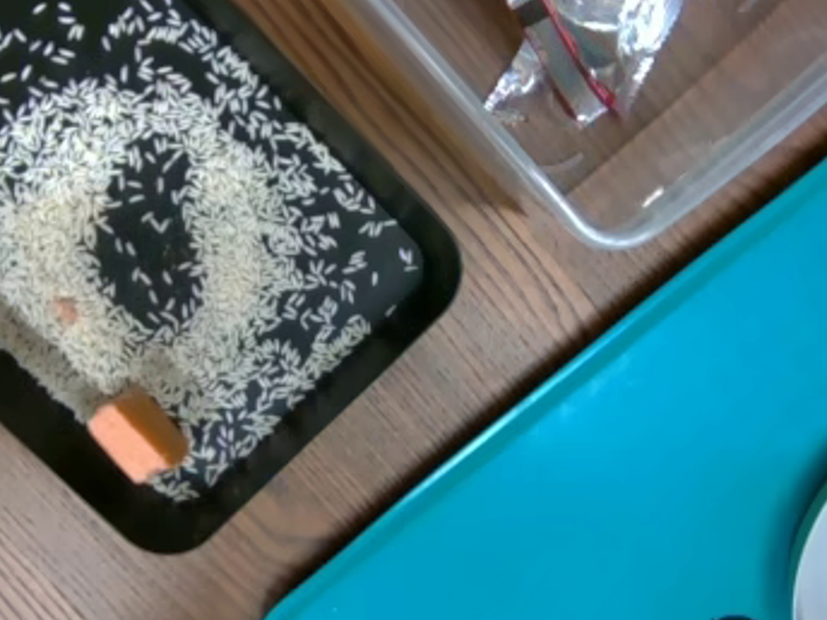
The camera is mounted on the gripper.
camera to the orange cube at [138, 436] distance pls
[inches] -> approximately 12.7 in
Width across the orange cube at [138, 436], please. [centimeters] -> approximately 3.6 cm
